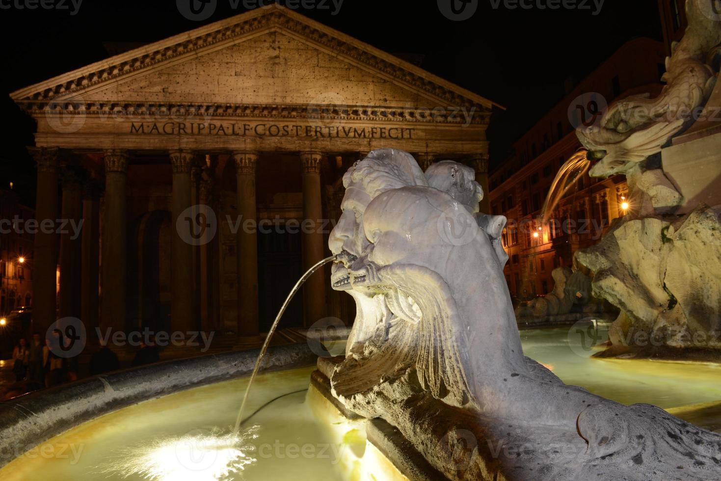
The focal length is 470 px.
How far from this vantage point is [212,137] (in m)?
18.6

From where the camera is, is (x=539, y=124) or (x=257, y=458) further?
(x=539, y=124)

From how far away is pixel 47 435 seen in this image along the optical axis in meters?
3.12

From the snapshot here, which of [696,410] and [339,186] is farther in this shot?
[339,186]

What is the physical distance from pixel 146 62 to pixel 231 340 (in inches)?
456

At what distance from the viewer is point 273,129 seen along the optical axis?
1919 centimetres

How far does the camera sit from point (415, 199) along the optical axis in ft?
6.72

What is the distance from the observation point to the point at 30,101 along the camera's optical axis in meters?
17.5

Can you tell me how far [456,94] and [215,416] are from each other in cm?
1922

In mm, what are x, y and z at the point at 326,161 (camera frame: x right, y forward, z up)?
(-1783, 24953, 4148)

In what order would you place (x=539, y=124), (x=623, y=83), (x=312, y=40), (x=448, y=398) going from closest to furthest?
(x=448, y=398)
(x=312, y=40)
(x=623, y=83)
(x=539, y=124)

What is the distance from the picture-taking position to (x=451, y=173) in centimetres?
257

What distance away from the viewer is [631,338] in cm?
503

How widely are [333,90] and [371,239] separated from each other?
18.8 m

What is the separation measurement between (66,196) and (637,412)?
22.8m

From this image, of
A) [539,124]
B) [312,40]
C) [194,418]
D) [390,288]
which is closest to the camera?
[390,288]

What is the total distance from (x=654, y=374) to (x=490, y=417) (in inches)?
125

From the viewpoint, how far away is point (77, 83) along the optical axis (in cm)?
1778

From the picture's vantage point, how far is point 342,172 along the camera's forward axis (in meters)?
24.9

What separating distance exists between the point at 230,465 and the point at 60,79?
19258 millimetres

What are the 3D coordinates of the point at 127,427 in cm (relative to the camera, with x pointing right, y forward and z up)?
(-173, 352, -139)

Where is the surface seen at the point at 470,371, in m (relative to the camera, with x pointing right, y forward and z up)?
(0.43, 1.85, -0.51)

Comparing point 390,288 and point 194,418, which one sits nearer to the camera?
point 390,288
